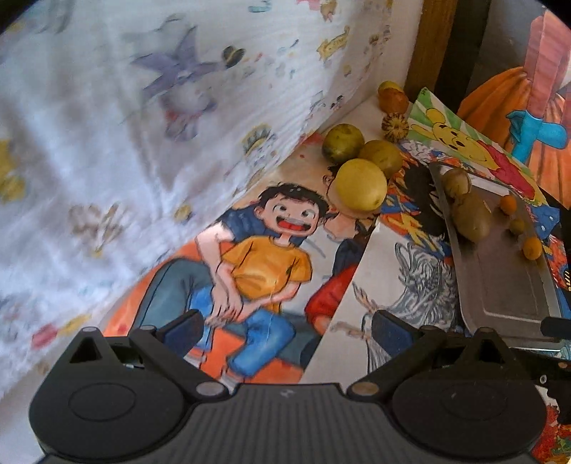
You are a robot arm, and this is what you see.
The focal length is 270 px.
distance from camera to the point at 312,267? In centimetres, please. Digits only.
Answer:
23.1
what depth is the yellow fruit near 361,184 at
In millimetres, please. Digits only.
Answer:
250
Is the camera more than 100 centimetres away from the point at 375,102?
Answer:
nope
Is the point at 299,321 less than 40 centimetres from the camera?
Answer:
yep
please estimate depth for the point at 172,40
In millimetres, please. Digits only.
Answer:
87
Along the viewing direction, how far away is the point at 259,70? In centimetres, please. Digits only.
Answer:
14.7
